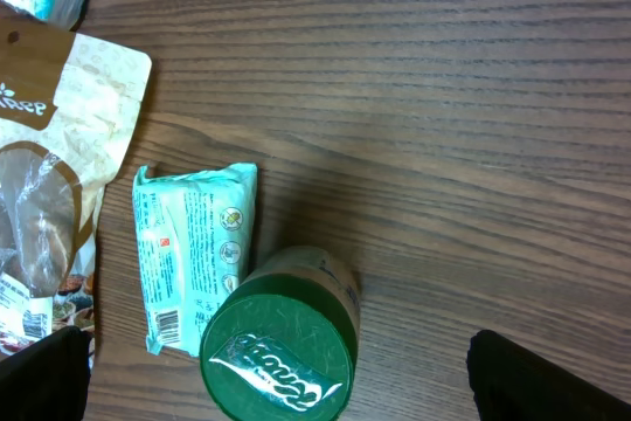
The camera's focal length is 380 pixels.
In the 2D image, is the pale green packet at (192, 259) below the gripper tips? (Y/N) N.
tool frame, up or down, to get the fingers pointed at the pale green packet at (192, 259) Down.
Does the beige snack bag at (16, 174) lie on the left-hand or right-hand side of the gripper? Left.
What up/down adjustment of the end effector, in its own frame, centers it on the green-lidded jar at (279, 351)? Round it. Down 4 cm.
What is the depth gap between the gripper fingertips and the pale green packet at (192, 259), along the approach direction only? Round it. About 12 cm.
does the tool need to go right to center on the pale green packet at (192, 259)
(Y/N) N.
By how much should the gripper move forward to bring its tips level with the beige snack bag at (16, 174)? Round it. About 14 cm.
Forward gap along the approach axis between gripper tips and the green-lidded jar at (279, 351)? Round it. About 4 cm.
